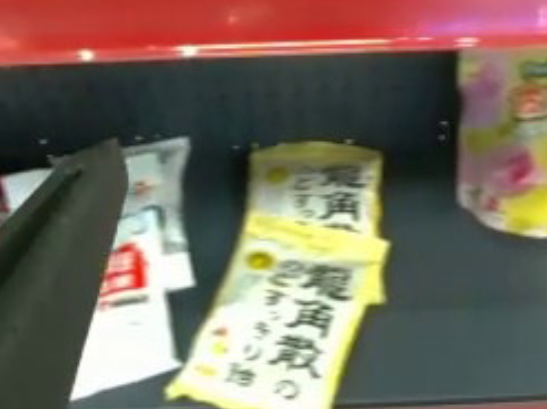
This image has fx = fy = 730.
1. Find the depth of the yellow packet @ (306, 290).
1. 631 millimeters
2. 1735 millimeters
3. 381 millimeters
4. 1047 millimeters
1. 631 millimeters
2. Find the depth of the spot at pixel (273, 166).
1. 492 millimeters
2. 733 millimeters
2. 733 millimeters
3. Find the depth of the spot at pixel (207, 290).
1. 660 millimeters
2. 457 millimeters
1. 660 millimeters
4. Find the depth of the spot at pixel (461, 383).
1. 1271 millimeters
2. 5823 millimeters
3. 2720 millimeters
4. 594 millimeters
4. 594 millimeters
